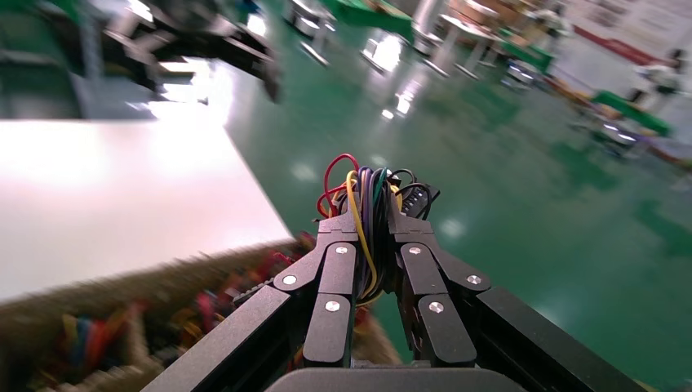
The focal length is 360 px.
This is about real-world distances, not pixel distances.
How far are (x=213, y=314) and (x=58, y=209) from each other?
0.60 meters

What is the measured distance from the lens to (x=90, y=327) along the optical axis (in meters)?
0.36

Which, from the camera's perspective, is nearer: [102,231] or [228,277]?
[228,277]

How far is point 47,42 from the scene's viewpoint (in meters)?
2.27

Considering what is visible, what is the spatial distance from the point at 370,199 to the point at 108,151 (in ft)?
3.25

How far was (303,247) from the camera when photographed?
1.642 feet

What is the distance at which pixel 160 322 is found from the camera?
0.45m

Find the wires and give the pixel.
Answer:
[367,192]

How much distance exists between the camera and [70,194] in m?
0.77

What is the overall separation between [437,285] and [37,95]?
252.7 cm

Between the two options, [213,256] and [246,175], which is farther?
[246,175]

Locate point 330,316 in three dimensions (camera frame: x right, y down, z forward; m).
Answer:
(-0.004, 0.028, 0.085)

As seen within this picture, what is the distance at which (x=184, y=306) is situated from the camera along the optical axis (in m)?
0.46

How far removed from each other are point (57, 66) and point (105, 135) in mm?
1724

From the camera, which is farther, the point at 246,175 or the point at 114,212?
the point at 246,175

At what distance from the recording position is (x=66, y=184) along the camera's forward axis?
78.8cm

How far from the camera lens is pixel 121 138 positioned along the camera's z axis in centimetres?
94.7

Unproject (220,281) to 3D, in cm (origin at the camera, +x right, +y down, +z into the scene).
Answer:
(-16.9, 10.8, 47.0)
